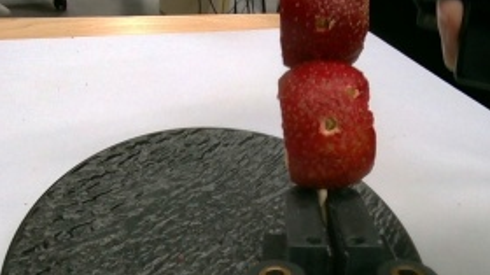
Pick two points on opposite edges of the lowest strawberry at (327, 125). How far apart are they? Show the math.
Physical size ≈ 3.0 cm
Edge pixels: (320, 62), (335, 187)
Apparent size = sqrt((335 - 320)^2 + (187 - 62)^2) = 126 px
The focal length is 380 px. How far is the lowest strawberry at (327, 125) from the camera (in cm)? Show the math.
Depth = focal length * physical size / apparent size = 380 * 3.0 / 126 = 9.0 cm
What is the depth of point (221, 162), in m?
0.254
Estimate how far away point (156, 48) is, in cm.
37.9
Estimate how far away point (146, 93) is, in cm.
31.8
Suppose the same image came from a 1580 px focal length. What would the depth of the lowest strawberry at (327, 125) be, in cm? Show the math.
Depth = focal length * physical size / apparent size = 1580 * 3.0 / 126 = 37.6 cm
